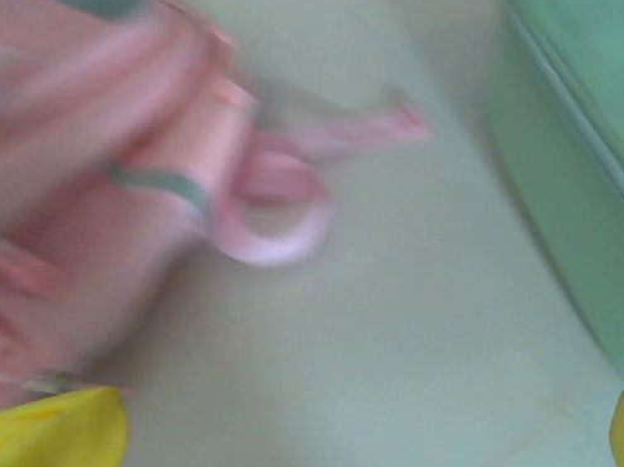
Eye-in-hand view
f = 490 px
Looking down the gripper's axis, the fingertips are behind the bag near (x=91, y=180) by 14.3 centimetres.
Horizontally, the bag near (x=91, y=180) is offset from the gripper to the left.
